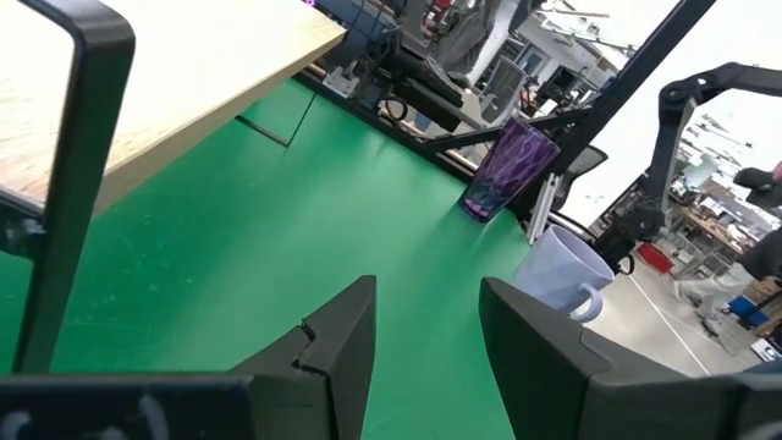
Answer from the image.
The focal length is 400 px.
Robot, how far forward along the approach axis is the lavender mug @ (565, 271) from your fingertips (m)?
0.303 meters.

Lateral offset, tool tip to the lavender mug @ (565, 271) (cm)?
18.1 centimeters right.

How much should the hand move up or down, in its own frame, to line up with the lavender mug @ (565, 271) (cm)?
14.7 centimeters down.

